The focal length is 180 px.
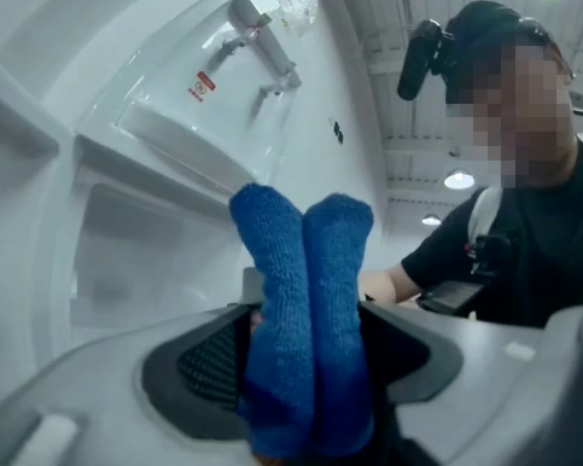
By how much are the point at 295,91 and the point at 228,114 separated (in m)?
0.22

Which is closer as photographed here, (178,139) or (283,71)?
(178,139)

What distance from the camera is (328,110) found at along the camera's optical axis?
1.14 m

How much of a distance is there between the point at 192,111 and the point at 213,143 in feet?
0.27

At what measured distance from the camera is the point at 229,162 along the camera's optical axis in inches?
8.69

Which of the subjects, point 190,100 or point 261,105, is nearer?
point 190,100

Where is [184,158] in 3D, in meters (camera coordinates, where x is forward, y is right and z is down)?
(0.184, -0.126, -0.085)

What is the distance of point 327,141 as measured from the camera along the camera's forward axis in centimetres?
117.6

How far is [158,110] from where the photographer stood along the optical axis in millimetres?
140

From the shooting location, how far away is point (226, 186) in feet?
0.82

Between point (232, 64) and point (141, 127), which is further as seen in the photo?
point (232, 64)

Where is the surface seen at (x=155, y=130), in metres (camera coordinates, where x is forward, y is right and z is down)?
(0.146, -0.142, -0.103)

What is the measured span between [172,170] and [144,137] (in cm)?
4.9

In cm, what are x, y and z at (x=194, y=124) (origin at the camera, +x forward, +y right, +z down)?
(21.5, -13.8, -15.1)

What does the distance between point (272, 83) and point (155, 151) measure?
0.31m

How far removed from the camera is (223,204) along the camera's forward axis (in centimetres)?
27.1

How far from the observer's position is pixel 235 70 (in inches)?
9.59

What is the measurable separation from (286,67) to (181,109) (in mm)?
274

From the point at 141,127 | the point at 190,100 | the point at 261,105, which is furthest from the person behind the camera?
the point at 261,105

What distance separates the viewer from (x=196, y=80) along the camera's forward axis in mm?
194

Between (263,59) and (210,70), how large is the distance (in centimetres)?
14.8

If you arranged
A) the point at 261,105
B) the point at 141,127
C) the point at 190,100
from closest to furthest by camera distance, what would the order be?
the point at 141,127, the point at 190,100, the point at 261,105

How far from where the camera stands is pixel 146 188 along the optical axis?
0.655 feet
